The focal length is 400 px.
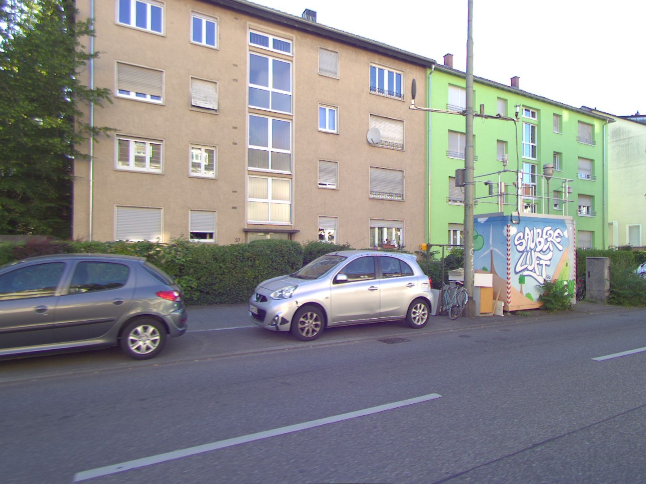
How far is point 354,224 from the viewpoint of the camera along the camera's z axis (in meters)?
20.9

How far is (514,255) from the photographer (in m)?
9.69

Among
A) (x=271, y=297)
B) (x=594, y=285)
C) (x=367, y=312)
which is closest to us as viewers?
(x=271, y=297)

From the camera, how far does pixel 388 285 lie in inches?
301

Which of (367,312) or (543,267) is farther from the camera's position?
(543,267)

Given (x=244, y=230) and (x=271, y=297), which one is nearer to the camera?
(x=271, y=297)

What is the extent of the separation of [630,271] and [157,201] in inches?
680

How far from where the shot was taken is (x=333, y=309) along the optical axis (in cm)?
711

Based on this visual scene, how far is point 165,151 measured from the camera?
16973mm

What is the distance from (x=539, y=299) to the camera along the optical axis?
10.1 meters

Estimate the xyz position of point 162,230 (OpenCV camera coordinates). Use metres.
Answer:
(-6.56, -0.47, 16.94)

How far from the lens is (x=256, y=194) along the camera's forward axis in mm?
21845

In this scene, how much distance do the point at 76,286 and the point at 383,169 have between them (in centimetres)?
1822

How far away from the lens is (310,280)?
7004 mm

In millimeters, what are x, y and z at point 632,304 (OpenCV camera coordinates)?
(9112, 1756, 11048)

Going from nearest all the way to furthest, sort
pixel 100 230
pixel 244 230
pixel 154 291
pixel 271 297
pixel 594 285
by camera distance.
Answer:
1. pixel 154 291
2. pixel 271 297
3. pixel 594 285
4. pixel 100 230
5. pixel 244 230

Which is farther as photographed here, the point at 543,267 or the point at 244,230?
the point at 244,230

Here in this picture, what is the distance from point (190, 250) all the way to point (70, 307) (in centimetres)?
495

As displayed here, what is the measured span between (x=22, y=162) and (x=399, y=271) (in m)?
13.4

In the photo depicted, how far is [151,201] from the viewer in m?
16.7

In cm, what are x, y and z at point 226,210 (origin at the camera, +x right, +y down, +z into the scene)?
(-424, -136, 1803)

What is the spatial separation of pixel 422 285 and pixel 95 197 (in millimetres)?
13502

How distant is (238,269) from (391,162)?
13760 millimetres
